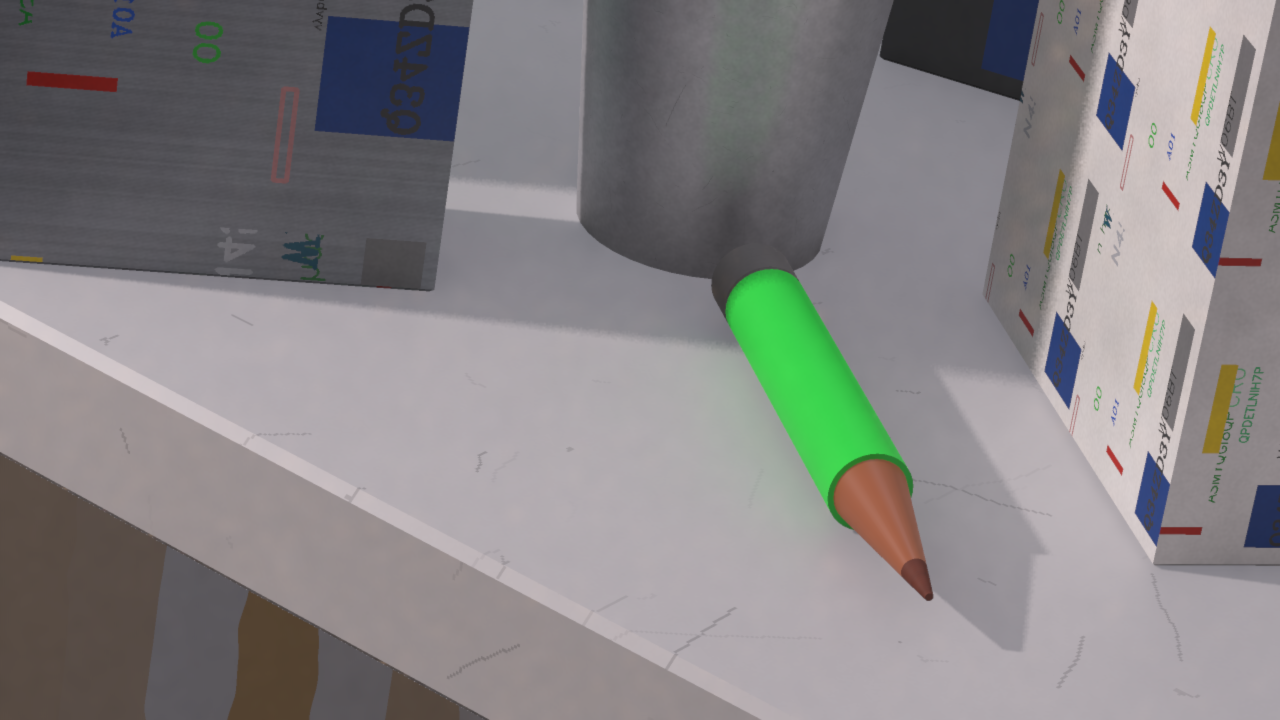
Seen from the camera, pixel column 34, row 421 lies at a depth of 84.7 cm.
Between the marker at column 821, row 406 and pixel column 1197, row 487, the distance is 6.6 cm.
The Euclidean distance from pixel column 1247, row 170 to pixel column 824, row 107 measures 11.9 cm.
